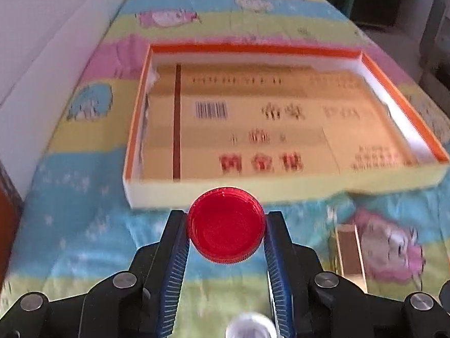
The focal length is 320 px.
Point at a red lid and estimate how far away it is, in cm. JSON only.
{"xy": [227, 220], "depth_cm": 12.2}
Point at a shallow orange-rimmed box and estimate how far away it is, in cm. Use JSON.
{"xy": [403, 179], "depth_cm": 25.7}
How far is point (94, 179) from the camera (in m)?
0.26
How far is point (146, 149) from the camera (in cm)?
28.5
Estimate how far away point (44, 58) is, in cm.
28.3
